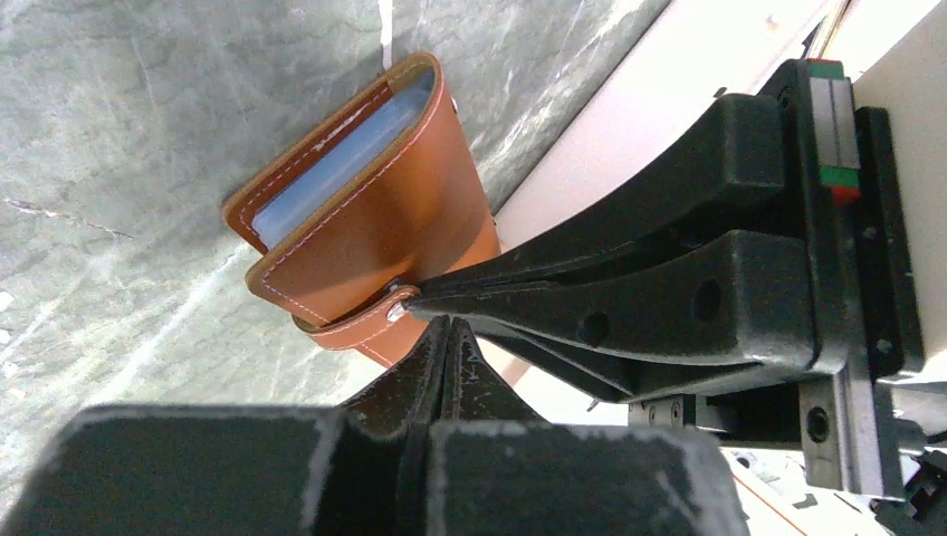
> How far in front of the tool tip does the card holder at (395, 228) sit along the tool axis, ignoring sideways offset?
20 millimeters
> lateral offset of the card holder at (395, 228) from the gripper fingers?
17 millimeters to the left
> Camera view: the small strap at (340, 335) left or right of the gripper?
Left
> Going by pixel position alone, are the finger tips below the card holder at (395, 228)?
Yes
